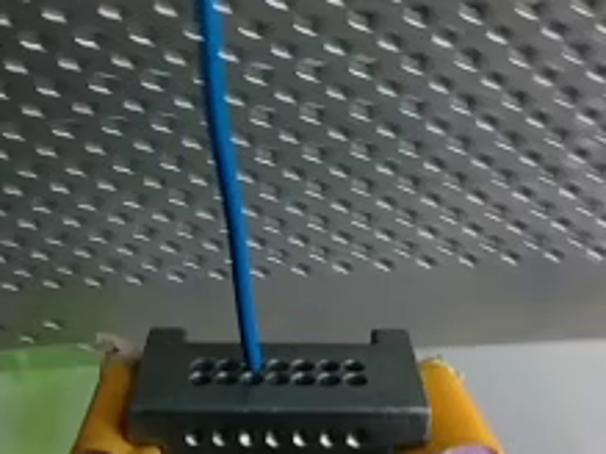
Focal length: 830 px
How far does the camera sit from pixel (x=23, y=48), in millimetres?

308 mm

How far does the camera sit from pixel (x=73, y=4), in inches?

11.7 in

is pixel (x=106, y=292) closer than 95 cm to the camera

yes

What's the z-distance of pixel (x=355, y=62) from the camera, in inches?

12.7 in

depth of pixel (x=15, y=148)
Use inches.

13.4 in

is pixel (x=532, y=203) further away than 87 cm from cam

no

